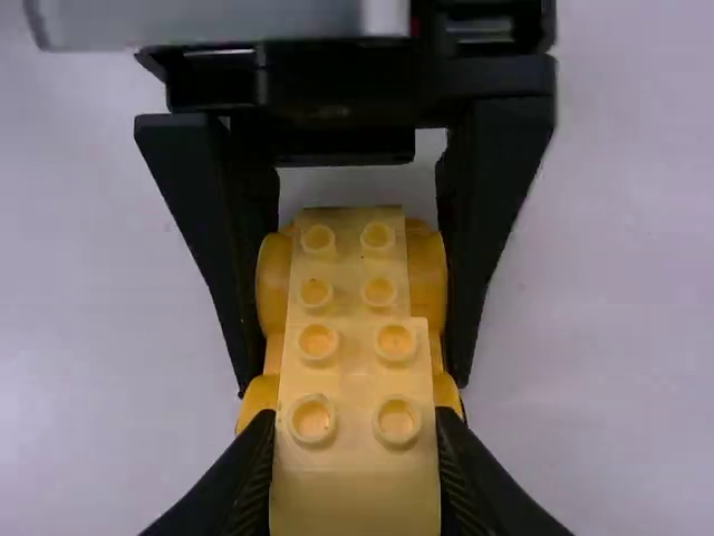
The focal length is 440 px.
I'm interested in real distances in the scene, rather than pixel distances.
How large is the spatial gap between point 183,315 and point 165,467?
5.1 cm

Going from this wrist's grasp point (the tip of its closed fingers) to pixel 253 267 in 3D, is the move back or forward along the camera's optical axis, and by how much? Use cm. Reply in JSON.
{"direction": "forward", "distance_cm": 2.2}

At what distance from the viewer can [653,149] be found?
0.599 ft

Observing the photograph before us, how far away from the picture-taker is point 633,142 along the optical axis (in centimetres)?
18.5

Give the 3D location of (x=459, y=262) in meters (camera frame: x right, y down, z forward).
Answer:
(0.025, -0.003, 0.110)

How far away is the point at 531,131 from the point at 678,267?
9.9 centimetres

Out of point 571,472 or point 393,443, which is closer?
point 393,443

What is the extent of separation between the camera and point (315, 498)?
0.08m

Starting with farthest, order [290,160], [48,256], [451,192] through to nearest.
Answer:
[48,256] > [290,160] > [451,192]

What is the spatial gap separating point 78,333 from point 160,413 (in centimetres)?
4.8

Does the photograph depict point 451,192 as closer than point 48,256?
Yes

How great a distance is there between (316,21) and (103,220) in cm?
15.9

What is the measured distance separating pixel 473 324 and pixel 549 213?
7.7 centimetres

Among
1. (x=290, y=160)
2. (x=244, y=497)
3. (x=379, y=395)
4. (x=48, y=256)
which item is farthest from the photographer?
(x=48, y=256)

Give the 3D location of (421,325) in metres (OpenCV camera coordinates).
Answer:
(0.014, 0.012, 0.100)

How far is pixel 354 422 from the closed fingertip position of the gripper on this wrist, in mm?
9

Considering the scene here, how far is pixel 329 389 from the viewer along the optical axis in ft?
0.30

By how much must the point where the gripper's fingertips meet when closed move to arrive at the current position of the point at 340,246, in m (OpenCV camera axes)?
(-0.005, -0.042, 0.019)

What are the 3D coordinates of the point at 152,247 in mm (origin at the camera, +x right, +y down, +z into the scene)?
(-83, -10, 175)

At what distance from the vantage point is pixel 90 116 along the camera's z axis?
0.22 metres

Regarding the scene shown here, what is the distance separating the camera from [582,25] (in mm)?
228

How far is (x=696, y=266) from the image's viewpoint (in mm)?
154

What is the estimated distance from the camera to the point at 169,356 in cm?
15.1

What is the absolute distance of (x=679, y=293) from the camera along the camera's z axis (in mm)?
150

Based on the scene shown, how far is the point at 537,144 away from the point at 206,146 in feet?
0.25

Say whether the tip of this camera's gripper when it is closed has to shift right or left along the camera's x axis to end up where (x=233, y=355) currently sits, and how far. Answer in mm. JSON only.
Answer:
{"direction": "left", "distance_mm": 35}

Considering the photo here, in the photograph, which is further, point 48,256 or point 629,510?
point 48,256
